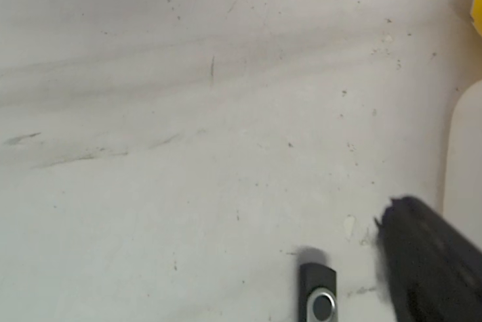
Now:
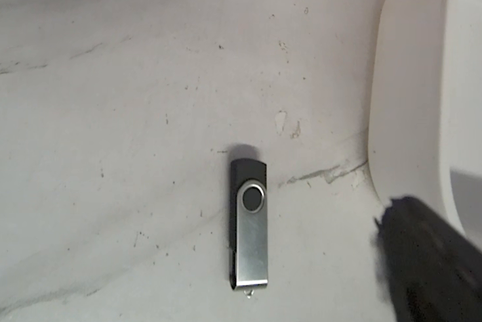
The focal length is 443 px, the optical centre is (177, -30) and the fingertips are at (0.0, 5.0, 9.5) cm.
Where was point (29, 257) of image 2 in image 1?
out of view
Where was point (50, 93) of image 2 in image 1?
[130, 181]
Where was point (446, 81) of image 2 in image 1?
out of view
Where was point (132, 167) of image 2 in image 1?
[203, 262]
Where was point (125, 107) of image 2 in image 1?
[198, 200]
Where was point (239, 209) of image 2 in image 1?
[309, 317]
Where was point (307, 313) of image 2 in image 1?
out of view
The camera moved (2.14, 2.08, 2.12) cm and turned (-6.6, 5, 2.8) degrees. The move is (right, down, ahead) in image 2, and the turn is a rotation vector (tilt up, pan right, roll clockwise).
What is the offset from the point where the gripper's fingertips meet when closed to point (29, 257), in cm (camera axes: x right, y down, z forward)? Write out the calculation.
In image 1: out of view, so can't triangulate
Depth by eye ≈ 19.8 cm
Right of the camera ≈ -6.6 cm
Down from the camera ≈ 12.0 cm
Offset = (right, down, depth) − fingertips = (-6.6, 12.0, 19.8) − (0.0, 5.0, 9.5) = (-6.6, 7.0, 10.3) cm
Would the fingertips close on that exact spot? no
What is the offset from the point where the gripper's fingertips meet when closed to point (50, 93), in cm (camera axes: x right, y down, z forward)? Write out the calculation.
In image 1: (130, 181)
Lens distortion: small
Without the rotation = (130, 181) rotated by (6.6, -5, -2.8) degrees = (102, 126)
Shift in x = 102 − 50 = 52 px
Pixels from centre = 102 − 177 = -75 px
Depth = (focal length × move right − pixels from centre × move ahead) / shift = (443 × 2.14 − (-75) × 2.12) / 52 = (948.02 − (-159)) / 52 = 1107.02 / 52 = 21.3 cm
Right of the camera ≈ -6.1 cm
Down from the camera ≈ 5.5 cm
Offset = (right, down, depth) − fingertips = (-6.1, 5.5, 21.3) − (0.0, 5.0, 9.5) = (-6.1, 0.5, 11.8) cm
Would the fingertips close on that exact spot? no
